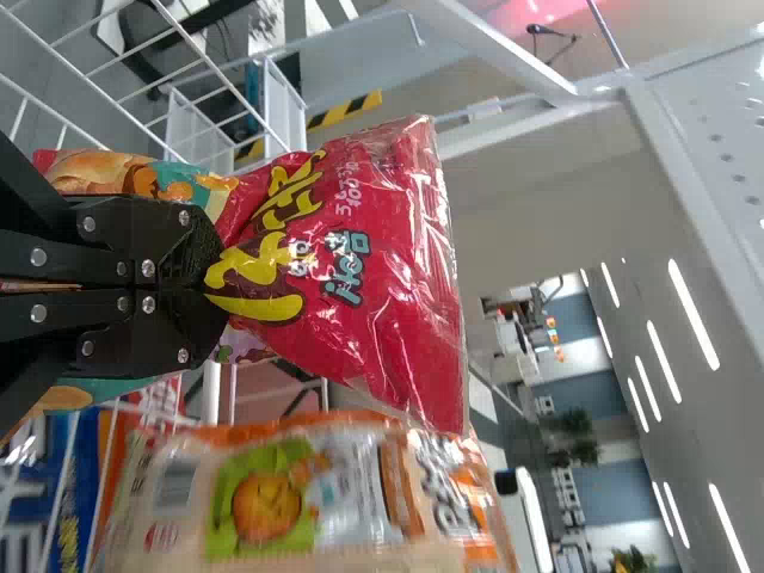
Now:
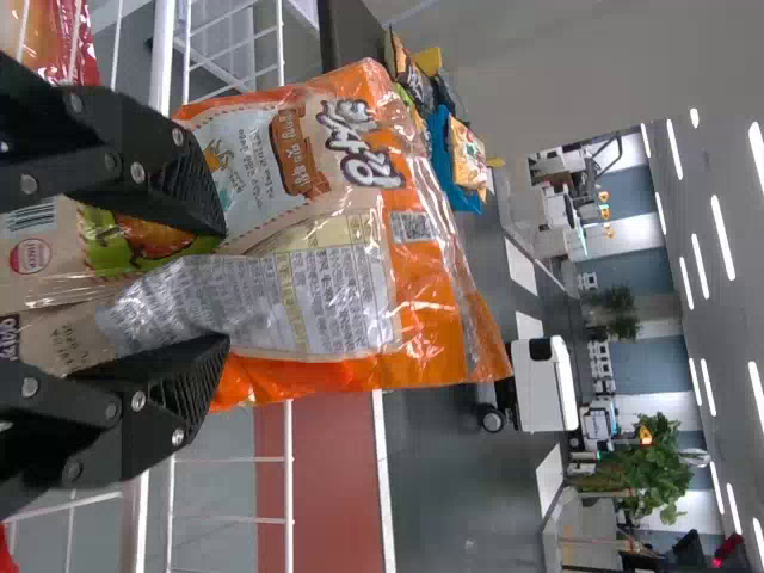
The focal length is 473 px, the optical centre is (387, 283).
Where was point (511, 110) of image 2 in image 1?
[465, 261]
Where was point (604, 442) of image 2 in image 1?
out of view
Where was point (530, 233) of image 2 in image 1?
[486, 361]
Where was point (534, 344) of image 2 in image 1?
[499, 478]
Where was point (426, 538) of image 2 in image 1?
out of view
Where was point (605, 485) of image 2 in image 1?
out of view
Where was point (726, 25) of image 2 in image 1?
[634, 199]
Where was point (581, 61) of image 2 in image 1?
[523, 223]
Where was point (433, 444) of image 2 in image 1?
out of view
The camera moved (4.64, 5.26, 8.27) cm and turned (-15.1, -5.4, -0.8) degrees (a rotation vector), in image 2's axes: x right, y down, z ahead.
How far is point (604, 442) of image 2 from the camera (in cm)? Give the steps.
In image 1: out of view, so can't triangulate
Estimated depth: about 741.3 cm
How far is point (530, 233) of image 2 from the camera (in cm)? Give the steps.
In image 1: (486, 361)
Lens distortion: small
Corrected for the turn = (486, 361) rotated by (15.1, 5.4, 0.8) degrees = (532, 237)
Disparity in y = 237 - 233 = 4 px, too small to triangulate
Estimated depth: about 677.7 cm
